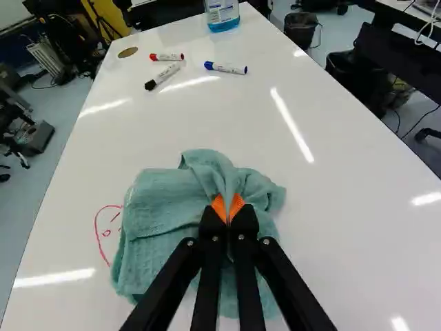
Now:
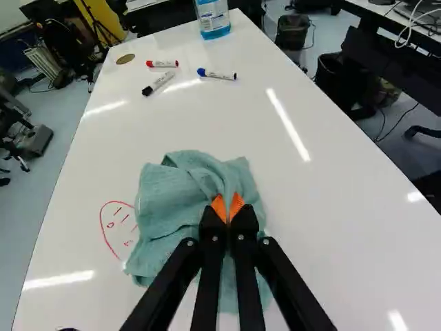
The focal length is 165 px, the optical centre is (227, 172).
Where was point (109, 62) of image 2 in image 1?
[111, 56]
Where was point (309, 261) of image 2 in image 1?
[340, 285]
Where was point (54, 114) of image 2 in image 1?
[55, 110]
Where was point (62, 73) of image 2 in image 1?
[64, 69]
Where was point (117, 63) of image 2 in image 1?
[119, 56]
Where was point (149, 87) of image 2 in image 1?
[152, 80]
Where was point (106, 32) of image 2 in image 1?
[110, 28]
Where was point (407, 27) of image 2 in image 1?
[429, 23]
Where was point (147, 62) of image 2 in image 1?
[151, 55]
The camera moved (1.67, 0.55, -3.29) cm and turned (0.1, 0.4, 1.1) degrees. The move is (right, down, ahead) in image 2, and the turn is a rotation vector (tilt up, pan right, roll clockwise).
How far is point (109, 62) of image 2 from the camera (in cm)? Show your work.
Match in image 1: (111, 56)
Lens distortion: small
With the camera's turn undone = (111, 56) rotated by (-0.1, -0.4, -1.1) degrees = (107, 58)
Disparity in y = 58 - 62 = -4 px, too small to triangulate
Depth ≈ 61.2 cm
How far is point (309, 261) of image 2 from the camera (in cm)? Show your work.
Match in image 1: (340, 285)
Lens distortion: small
With the camera's turn undone = (340, 285) rotated by (-0.1, -0.4, -1.1) degrees = (341, 283)
Disparity in x = 341 - 309 = 32 px
Pixels from centre = 341 - 227 = 114 px
Depth = (focal length × move right - pixels from centre × move ahead) / disparity = (165 × 1.67 - 114 × (-3.29)) / 32 = (275.55 - (-375.06)) / 32 = 650.61 / 32 = 20.3 cm
